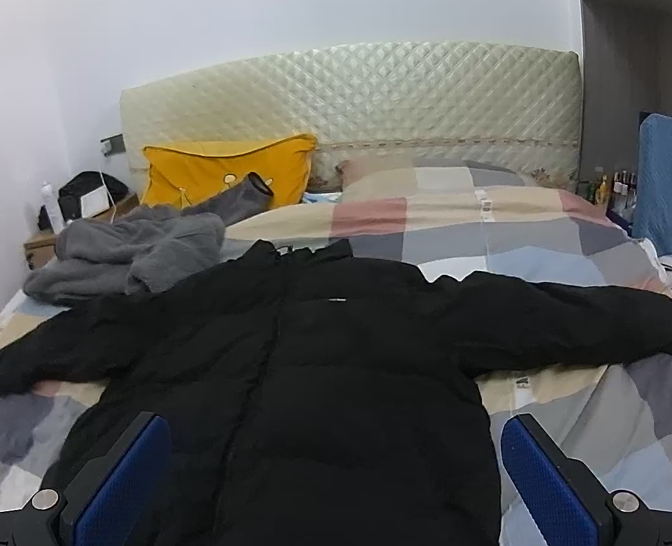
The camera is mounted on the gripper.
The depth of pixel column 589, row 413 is 41.8cm.
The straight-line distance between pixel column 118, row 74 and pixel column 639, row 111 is 209.0cm.
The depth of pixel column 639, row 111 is 108.9cm.
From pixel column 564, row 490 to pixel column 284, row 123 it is 138.1cm.
